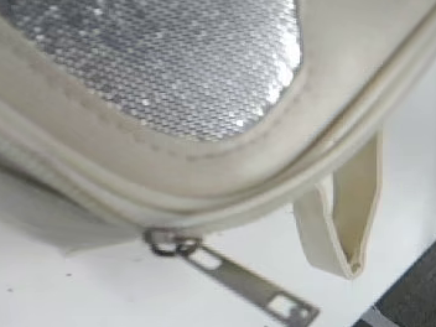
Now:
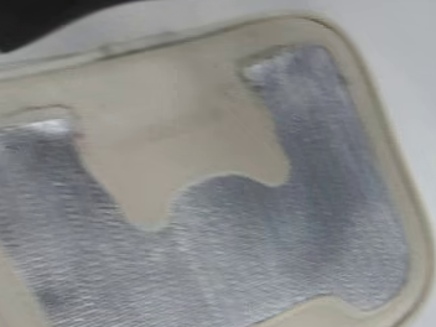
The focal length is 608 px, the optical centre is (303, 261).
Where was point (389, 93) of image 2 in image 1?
out of view
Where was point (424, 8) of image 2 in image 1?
out of view
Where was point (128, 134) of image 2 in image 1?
out of view
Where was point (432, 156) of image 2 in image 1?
out of view
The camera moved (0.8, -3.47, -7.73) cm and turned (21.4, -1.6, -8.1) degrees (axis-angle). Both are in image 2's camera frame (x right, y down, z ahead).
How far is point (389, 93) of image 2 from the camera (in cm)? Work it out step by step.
Same point in image 1: out of view, so can't triangulate
Depth by eye ≈ 46.6 cm
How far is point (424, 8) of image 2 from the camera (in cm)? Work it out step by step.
Same point in image 1: out of view, so can't triangulate
Depth by eye ≈ 50.3 cm
